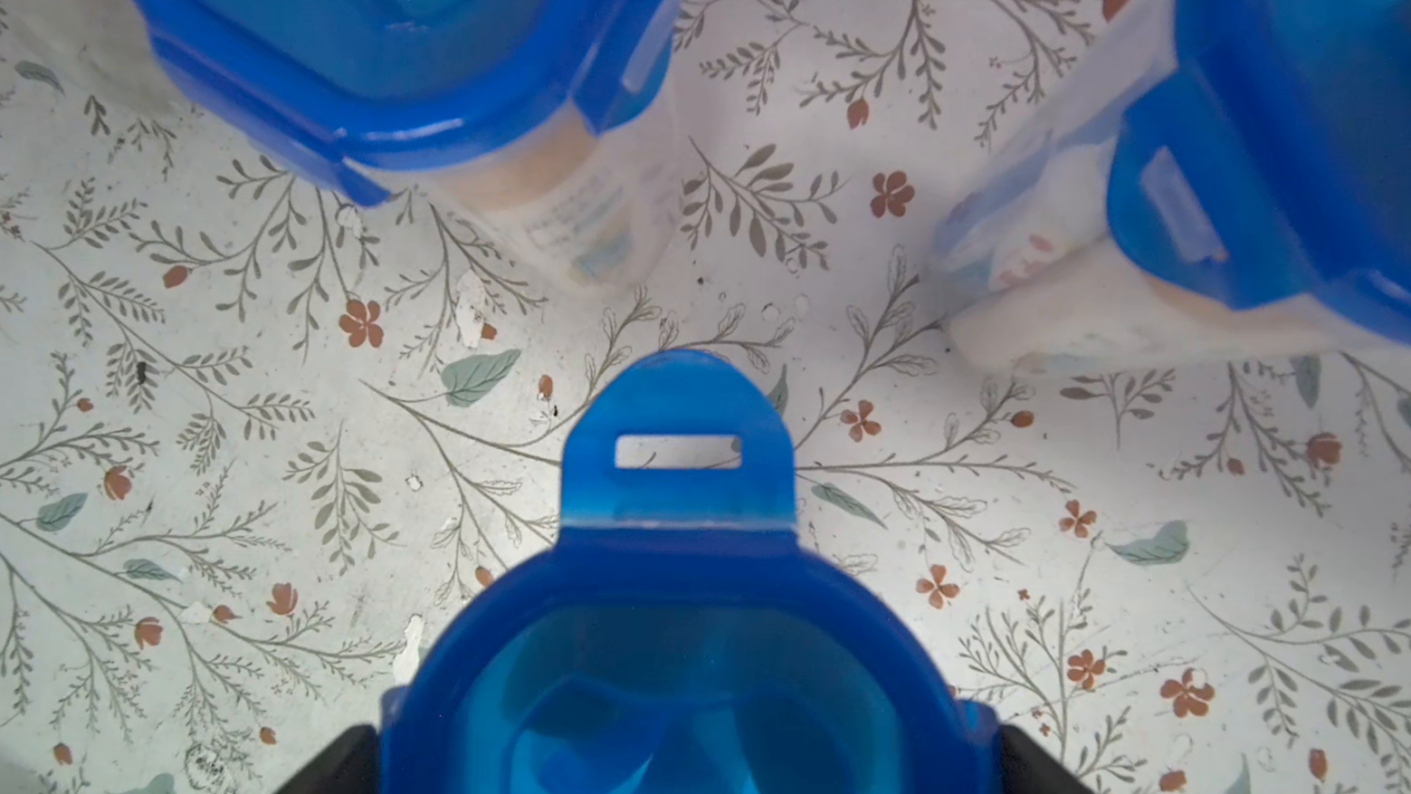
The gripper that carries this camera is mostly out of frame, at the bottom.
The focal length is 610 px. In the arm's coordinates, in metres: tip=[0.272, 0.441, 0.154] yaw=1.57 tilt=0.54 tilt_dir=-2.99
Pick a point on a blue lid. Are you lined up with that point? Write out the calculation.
Blue lid: pixel (1356, 110)
Spot straight below the gripper: (686, 764)
Error right in the image ~ 0.089 m
Error up in the image ~ 0.088 m
Image right, in the arm's axes = (cos(yaw), sin(yaw)) = (cos(1.57), sin(1.57)) = (0.001, 1.000)
Image up, in the arm's axes = (-sin(yaw), cos(yaw)) = (-1.000, 0.001)
Move = error right * image right + error up * image up = 0.089 * (0.001, 1.000) + 0.088 * (-1.000, 0.001) = (-0.088, 0.089) m
Target = tip + move = (0.272, 0.441) + (-0.088, 0.089) = (0.184, 0.530) m
Length of the move = sqrt((-0.088)**2 + 0.089**2) = 0.125 m
Lined up (within 0.02 m)? 0.125 >= 0.02, so no
